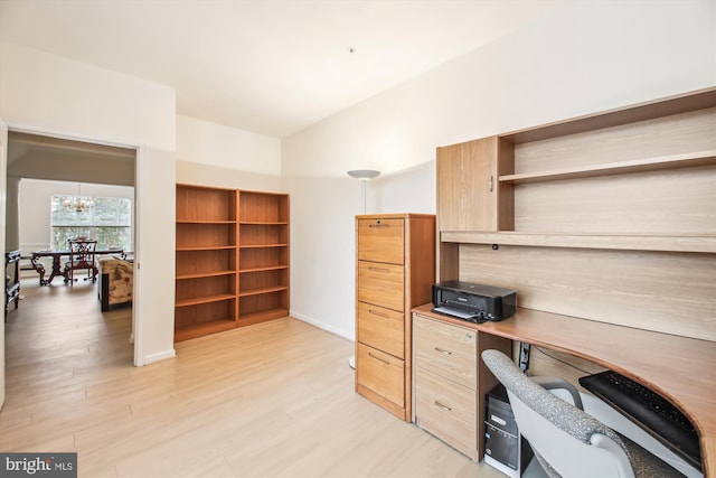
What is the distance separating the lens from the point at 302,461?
1.74m

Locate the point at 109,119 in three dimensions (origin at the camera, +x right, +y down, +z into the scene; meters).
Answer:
(-2.27, -1.09, 2.74)

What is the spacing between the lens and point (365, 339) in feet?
7.91

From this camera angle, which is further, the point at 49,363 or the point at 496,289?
the point at 49,363

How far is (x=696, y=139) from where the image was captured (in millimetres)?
1491

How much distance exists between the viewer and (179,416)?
2133 millimetres

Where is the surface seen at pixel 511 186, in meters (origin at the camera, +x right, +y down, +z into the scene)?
(1.07, -0.37, 2.08)

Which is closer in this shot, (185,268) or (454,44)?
(454,44)

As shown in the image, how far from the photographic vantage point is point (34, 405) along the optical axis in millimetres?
2213

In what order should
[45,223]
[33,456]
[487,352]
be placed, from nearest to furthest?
[487,352], [33,456], [45,223]

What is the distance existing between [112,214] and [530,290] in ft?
36.8

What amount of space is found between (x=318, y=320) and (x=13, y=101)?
3513mm

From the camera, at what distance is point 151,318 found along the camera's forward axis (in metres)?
3.00

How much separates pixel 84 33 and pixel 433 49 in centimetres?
265

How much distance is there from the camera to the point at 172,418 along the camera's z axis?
6.95 feet

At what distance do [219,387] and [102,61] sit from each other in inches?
118

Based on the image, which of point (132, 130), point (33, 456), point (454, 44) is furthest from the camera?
point (132, 130)

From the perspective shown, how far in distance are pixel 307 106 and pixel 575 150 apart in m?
2.76

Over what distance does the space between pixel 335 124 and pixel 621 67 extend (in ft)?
9.05

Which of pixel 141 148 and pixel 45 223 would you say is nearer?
pixel 141 148

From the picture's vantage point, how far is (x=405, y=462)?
1.74 m

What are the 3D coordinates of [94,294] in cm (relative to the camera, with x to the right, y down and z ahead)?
(-527, 112, 600)

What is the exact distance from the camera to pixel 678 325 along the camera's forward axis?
1.53 meters
